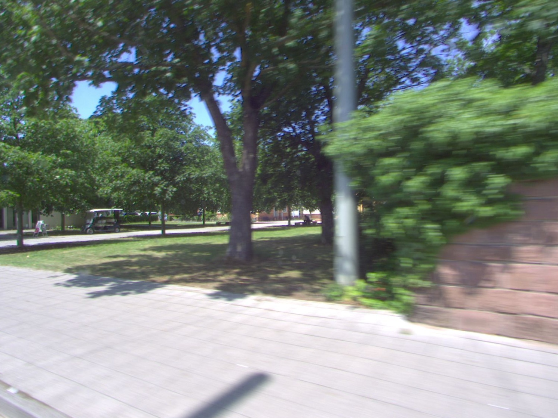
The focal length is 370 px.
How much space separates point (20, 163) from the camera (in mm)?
14329

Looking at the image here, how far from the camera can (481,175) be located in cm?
355

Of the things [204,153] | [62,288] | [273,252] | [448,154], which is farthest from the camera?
[204,153]

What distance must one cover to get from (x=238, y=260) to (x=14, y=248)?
1264 centimetres

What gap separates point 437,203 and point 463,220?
1.07ft

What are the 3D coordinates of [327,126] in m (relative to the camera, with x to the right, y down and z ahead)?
(0.57, -0.92, 4.31)

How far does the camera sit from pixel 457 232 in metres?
3.84

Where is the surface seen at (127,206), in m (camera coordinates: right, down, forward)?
(-14.84, -0.25, 35.52)

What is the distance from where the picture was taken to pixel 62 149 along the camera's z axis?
1868 cm

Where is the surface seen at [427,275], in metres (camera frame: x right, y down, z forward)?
(1.62, 0.70, 4.04)

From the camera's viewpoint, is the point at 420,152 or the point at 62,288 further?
the point at 62,288

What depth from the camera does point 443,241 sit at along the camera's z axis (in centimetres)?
380

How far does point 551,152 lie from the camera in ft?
11.1

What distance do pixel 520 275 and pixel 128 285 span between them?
609 centimetres

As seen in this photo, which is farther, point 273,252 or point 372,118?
point 273,252

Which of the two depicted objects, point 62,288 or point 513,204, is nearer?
point 513,204

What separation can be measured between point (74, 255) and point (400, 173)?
39.5ft

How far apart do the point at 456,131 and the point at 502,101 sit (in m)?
0.42

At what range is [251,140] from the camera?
9.44 m

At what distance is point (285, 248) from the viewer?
44.4ft

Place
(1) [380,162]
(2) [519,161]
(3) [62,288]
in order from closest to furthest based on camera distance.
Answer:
(2) [519,161]
(1) [380,162]
(3) [62,288]

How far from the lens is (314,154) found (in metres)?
14.9

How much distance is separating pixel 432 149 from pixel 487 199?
0.69 m
